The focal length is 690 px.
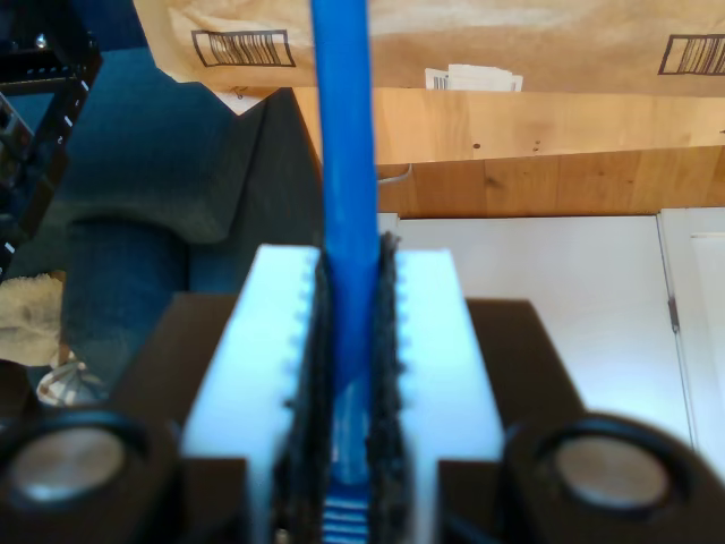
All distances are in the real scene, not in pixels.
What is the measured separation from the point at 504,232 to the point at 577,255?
8.24 inches

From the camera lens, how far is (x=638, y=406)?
1728 mm

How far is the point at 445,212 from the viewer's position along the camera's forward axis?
6.594 ft

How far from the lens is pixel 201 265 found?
1194 mm

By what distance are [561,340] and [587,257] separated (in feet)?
0.826

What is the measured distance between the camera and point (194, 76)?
0.563 meters

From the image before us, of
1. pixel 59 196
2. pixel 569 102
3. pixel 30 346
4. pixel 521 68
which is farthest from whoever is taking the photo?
pixel 30 346

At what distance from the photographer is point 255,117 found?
1290 millimetres

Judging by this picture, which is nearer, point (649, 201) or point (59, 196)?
point (59, 196)

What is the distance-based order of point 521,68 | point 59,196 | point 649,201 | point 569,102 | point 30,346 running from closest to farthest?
point 521,68, point 569,102, point 59,196, point 30,346, point 649,201

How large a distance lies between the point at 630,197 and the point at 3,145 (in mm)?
1677

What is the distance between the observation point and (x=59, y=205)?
110.5 centimetres

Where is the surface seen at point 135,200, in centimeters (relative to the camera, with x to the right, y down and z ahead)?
(-36.8, -10.9, 108.5)

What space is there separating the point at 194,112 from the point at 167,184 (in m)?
0.131

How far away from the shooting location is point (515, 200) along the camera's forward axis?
1919mm

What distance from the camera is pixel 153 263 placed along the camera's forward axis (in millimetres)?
1094

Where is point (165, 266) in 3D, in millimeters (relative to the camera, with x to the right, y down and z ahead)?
(-329, -4, 1113)

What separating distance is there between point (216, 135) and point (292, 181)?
43.8cm

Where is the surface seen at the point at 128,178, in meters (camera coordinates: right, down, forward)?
(-0.377, -0.142, 1.081)

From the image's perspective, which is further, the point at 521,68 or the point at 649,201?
the point at 649,201

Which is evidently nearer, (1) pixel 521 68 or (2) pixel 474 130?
(1) pixel 521 68

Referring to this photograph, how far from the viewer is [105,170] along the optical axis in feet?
3.592

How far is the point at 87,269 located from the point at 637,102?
0.815 metres
